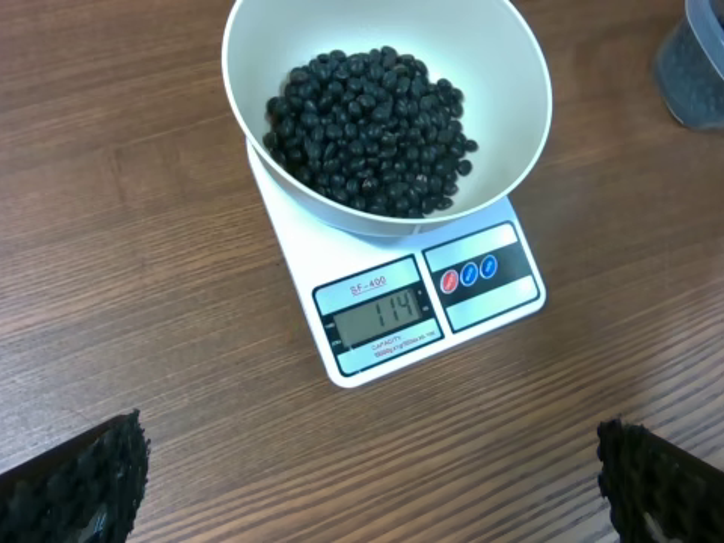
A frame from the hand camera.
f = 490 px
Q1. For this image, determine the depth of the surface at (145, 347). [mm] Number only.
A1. 287

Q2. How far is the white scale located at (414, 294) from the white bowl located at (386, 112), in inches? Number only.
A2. 4.3

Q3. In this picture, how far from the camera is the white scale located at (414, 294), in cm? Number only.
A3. 29.9

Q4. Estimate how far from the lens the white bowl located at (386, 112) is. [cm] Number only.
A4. 28.3

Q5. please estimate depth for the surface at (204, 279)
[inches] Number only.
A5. 11.9

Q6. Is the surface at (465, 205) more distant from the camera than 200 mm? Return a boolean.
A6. true

